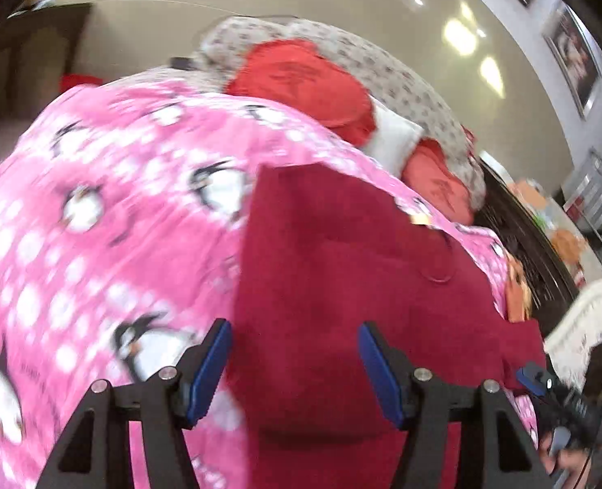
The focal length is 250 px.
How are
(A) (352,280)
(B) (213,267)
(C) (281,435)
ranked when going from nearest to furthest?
(C) (281,435) < (B) (213,267) < (A) (352,280)

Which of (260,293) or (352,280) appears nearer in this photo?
(260,293)

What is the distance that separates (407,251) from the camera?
24.6 cm

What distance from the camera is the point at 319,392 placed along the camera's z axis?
0.129 meters

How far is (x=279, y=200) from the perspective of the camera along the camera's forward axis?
0.187m

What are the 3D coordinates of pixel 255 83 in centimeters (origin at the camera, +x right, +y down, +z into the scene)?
(-11.6, -42.8, 55.3)

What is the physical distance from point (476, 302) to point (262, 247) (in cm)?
27.9

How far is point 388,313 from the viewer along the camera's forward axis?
192 mm

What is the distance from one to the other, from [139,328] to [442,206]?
0.912 metres

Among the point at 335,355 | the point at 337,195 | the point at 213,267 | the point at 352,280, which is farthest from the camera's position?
the point at 337,195

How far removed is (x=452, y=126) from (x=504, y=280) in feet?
2.245

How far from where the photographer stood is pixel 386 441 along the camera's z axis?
12.6 cm

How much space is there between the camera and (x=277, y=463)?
101 mm

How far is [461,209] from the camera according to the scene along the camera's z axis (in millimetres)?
809

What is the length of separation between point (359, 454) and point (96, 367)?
0.548 feet

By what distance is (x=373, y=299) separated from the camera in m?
0.191

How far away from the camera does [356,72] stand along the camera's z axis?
690 mm

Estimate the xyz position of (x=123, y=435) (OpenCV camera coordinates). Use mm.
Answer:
(-59, 63, 48)

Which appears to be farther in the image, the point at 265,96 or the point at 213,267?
the point at 265,96

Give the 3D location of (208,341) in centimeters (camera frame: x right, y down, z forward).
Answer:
(-3.7, 3.9, 9.0)

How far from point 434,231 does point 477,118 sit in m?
1.306

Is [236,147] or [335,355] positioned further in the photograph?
[236,147]

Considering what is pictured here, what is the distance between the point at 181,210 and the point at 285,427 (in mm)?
166
